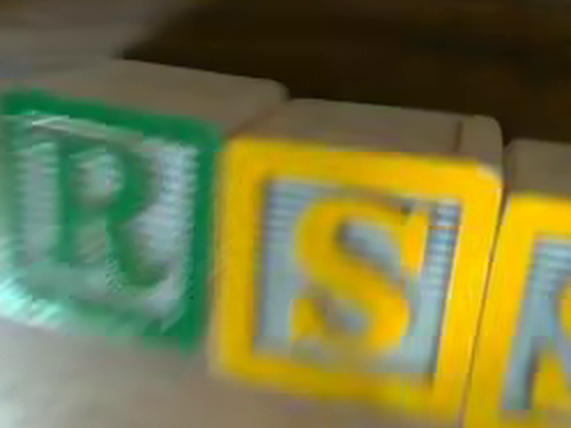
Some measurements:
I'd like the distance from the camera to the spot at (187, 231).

About 8.9 cm from the camera.

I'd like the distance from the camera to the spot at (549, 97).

About 10.4 cm from the camera.

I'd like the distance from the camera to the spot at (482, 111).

About 10.6 cm from the camera.

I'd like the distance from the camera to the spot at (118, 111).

About 8.6 cm from the camera.

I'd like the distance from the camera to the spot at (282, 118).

About 9.6 cm from the camera.

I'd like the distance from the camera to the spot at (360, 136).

About 8.8 cm from the camera.

